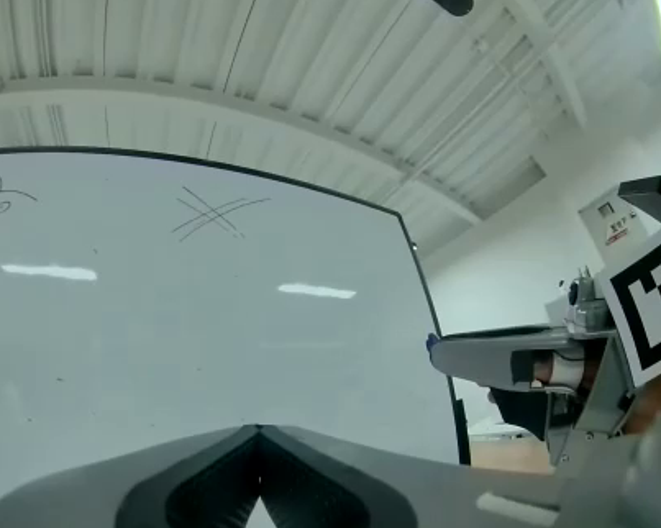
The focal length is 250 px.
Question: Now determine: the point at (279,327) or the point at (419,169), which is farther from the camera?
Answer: the point at (419,169)

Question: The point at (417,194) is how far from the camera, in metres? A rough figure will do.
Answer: 2.6 meters

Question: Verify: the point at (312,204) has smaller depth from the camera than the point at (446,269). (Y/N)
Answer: Y

